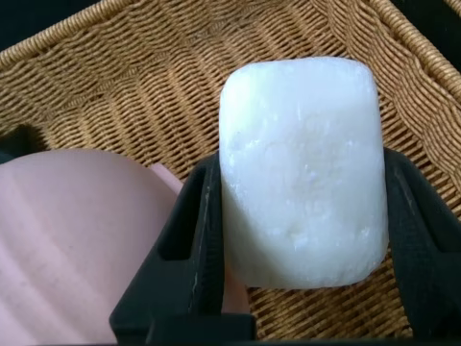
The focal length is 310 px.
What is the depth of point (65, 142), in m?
0.261
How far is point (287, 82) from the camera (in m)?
0.117
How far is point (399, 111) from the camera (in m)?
0.215
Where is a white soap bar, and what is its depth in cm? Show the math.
Location: (303, 173)
Endpoints: (296, 59), (308, 288)
Span in the image = √((308 − 296)² + (288 − 59)²) = 229 px
Real span ≈ 8.8 cm
Depth = focal length × real span ÷ span in the image = 310 × 8.8 ÷ 229 = 11.9 cm
